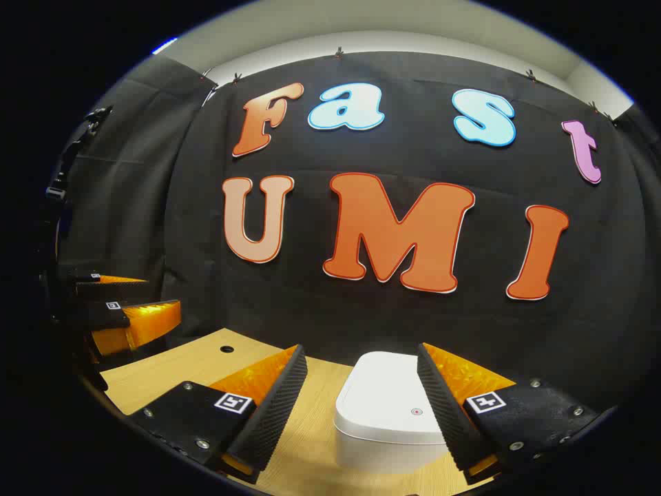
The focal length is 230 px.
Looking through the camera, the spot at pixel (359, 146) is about 50 cm away.
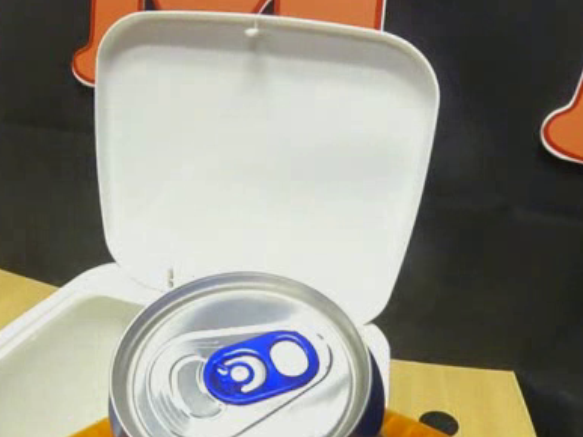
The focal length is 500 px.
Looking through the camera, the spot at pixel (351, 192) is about 24 cm away.
